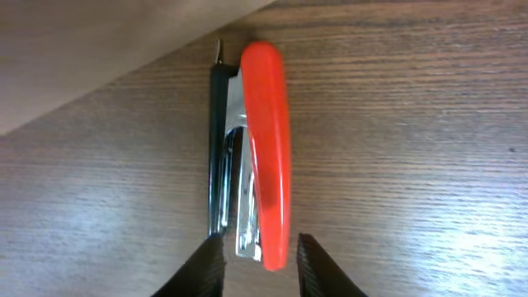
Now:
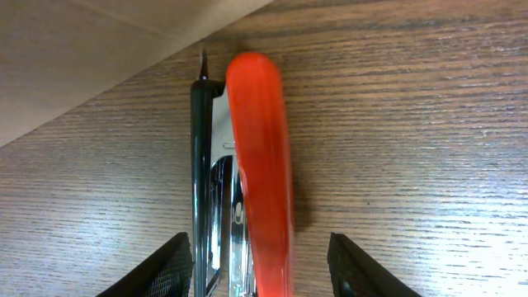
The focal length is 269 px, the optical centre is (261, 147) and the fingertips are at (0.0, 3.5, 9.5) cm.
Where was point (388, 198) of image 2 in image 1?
[369, 165]
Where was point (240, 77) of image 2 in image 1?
[252, 62]
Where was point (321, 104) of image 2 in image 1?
[315, 86]
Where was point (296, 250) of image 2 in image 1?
[293, 210]
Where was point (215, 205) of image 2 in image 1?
[225, 171]
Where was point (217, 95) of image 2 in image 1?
[232, 76]
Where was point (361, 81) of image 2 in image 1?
[349, 68]
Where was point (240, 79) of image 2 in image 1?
[252, 64]
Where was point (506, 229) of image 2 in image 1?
[459, 190]
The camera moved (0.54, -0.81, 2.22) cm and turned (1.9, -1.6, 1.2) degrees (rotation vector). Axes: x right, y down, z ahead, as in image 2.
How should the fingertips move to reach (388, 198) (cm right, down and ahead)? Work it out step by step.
Same point in image 1: (369, 165)
Lens distortion: small
Without the rotation = (369, 165) rotated by (-1.9, 1.6, -1.2) degrees = (379, 172)
Shift in y = 172 - 198 = -26 px
Pixels from centre = 172 - 147 = 25 px
Depth = (focal length * move down - pixels from centre * move ahead) / shift = (269 * (-0.81) - 25 * 2.22) / (-26) = (-217.89 - 55.5) / (-26) = -273.39 / (-26) = 10.5 cm
Right of the camera = (x - centre x) * depth / focal length = (388 - 261) * 10.5 / 269 = 5.0 cm
Down from the camera = (y - centre y) * depth / focal length = (198 - 147) * 10.5 / 269 = 2.0 cm
Offset = (right, down, depth) - fingertips = (5.0, 2.0, 10.5) - (0.0, 3.5, 9.5) = (5.0, -1.5, 1.0) cm
Between the fingers? no
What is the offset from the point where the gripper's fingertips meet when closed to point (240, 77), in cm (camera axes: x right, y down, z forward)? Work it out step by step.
Same point in image 1: (252, 62)
Lens distortion: small
Without the rotation = (252, 62) rotated by (-1.9, 1.6, -1.2) degrees = (258, 72)
Shift in x = 258 - 240 = 18 px
Pixels from centre = 258 - 261 = -3 px
Depth = (focal length * move right - pixels from centre * move ahead) / shift = (269 * 0.54 - (-3) * 2.22) / 18 = (145.26 - (-6.66)) / 18 = 151.92 / 18 = 8.4 cm
Right of the camera = (x - centre x) * depth / focal length = (240 - 261) * 8.4 / 269 = -0.7 cm
Down from the camera = (y - centre y) * depth / focal length = (77 - 147) * 8.4 / 269 = -2.2 cm
Offset = (right, down, depth) - fingertips = (-0.7, -2.2, 8.4) - (0.0, 3.5, 9.5) = (-0.7, -5.7, -1.1) cm
Between the fingers? no
